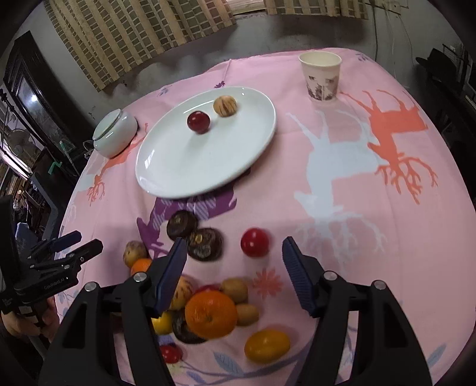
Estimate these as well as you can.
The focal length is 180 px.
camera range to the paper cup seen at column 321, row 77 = 21.7 cm.
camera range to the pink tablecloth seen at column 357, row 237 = 16.0 cm.
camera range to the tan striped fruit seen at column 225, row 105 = 29.2 cm.
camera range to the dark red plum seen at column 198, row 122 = 30.0 cm.
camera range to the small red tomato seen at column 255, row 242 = 17.7 cm.
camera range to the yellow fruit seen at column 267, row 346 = 11.6 cm.
